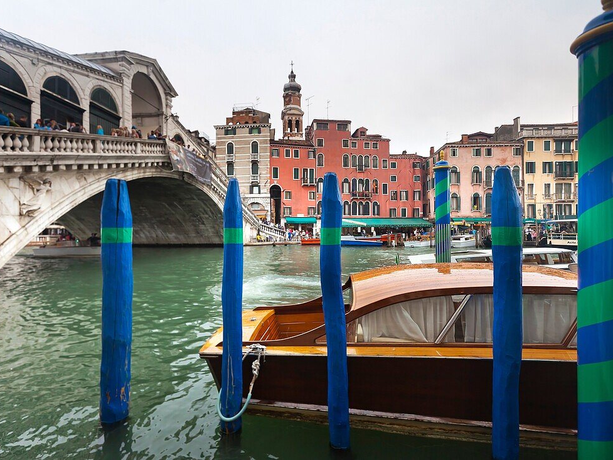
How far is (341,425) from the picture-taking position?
2933 mm

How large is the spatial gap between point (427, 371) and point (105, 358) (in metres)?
2.58

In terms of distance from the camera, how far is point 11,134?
9129 mm

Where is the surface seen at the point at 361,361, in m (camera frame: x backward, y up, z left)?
(-3.13, -1.04, -0.44)

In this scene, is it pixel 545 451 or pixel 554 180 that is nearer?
pixel 545 451

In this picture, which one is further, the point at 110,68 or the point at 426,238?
the point at 426,238

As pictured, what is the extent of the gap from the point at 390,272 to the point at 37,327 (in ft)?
19.4

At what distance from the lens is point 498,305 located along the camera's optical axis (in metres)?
2.68

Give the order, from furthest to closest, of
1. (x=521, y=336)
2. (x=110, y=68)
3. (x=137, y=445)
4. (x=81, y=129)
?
(x=110, y=68) → (x=81, y=129) → (x=137, y=445) → (x=521, y=336)

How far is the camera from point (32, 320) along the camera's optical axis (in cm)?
700

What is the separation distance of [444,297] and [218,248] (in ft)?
77.4

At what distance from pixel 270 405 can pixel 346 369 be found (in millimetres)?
896

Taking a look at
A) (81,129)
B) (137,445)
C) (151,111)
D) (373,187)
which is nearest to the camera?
(137,445)

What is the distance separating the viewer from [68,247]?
63.7 ft

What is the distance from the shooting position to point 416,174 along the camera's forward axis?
3818 centimetres

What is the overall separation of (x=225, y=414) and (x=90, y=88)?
17.0m

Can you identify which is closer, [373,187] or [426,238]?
[426,238]

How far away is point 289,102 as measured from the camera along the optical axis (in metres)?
45.0

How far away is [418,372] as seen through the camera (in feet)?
10.0

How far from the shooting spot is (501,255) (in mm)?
2670

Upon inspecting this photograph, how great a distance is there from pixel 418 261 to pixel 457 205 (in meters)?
25.2

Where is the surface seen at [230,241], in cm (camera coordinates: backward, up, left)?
(-312, -9, 60)

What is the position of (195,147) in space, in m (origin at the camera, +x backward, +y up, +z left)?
(-29.53, 6.20, 8.31)
